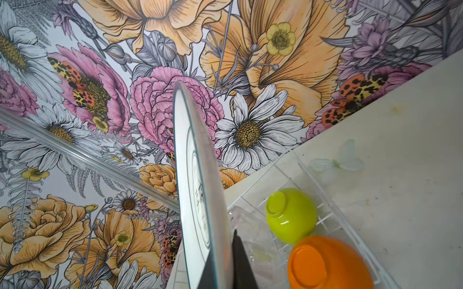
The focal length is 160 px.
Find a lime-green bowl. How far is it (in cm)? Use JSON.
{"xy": [290, 207], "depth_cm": 31.5}
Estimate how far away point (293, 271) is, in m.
0.25
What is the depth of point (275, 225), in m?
0.33
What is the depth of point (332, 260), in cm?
22.1
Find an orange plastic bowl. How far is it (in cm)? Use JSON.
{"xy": [325, 265], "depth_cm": 21.9}
